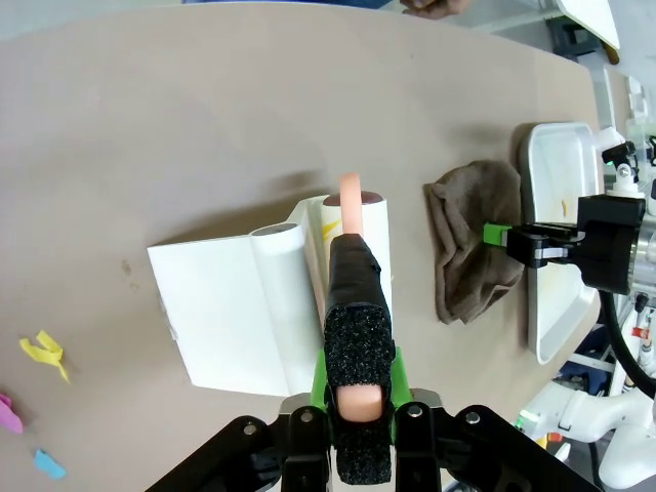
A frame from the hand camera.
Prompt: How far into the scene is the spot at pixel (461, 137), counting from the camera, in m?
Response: 0.37

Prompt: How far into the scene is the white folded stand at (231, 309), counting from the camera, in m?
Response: 0.21

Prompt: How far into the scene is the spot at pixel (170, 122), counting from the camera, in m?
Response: 0.22

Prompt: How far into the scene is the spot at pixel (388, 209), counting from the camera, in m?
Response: 0.32

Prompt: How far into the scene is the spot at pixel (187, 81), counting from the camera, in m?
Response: 0.22

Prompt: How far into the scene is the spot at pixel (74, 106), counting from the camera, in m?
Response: 0.18

